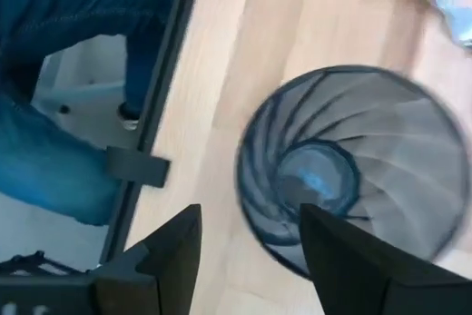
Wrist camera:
Does the TCP fall short of the cup at (355, 168) after 71 mm along its heading? Reply YES or NO.
YES
Relative to where the hand is now, is the cup at (355, 168) left or right? Answer in a sentence.
That's right.
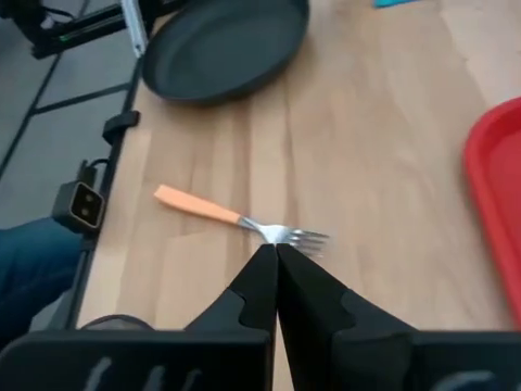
Does the TCP fall short of the fork at (238, 221) after 80 mm along its heading? Reply YES or NO.
YES
Relative to where the hand is now, is the fork at (238, 221) left or right? Answer in a sentence.
That's left.
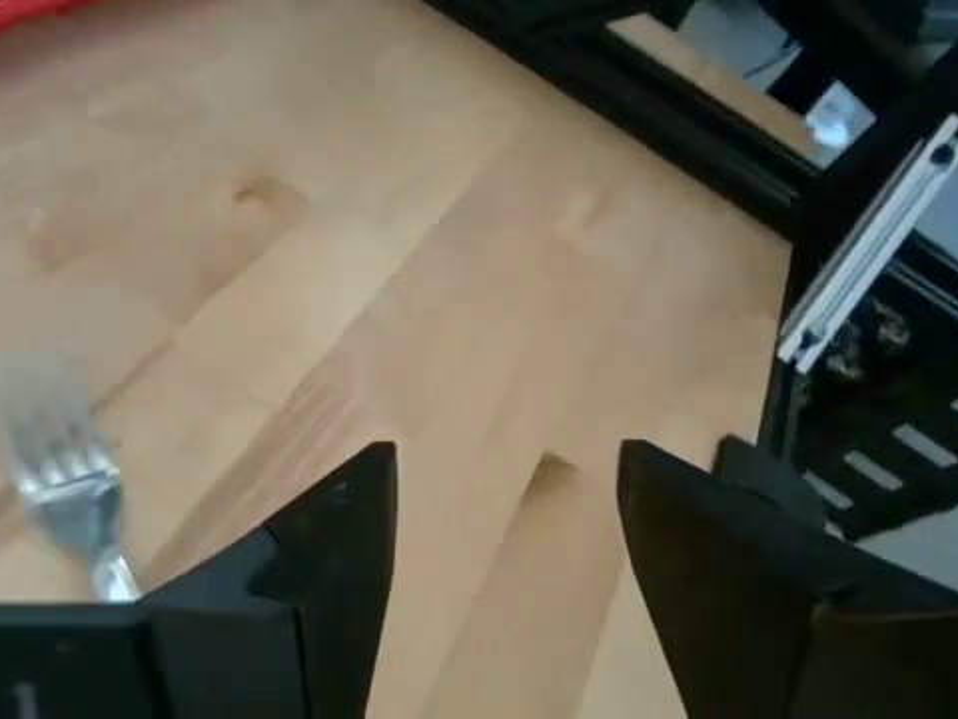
Does the TCP fall short of the black frame rail at (677, 120) after 650 mm along its heading? Reply YES or NO.
NO
Relative to where the hand is now, is the black frame rail at (677, 120) left or right? Answer in a sentence.
That's right.
